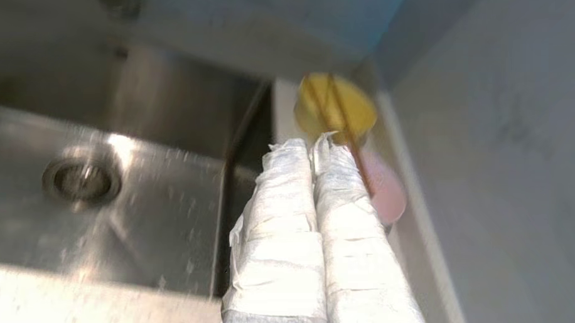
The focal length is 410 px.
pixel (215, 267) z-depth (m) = 0.618
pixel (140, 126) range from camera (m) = 0.710
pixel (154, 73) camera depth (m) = 0.644
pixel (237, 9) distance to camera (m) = 0.689
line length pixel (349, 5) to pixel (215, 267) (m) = 0.488
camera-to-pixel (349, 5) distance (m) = 0.699
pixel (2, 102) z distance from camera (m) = 0.660
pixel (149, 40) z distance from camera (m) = 0.610
